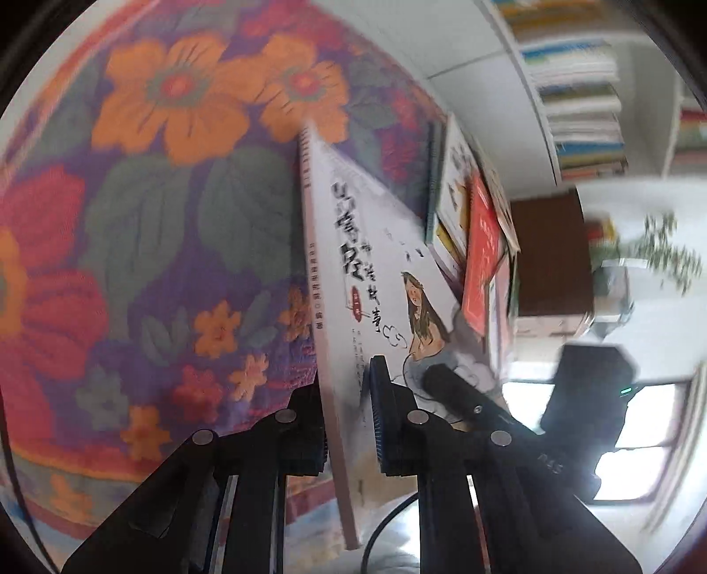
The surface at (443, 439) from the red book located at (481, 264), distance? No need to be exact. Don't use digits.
thirty-three centimetres

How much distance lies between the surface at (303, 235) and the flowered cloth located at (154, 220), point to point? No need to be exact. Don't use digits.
nine centimetres

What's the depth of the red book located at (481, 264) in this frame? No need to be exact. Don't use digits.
thirty-five centimetres

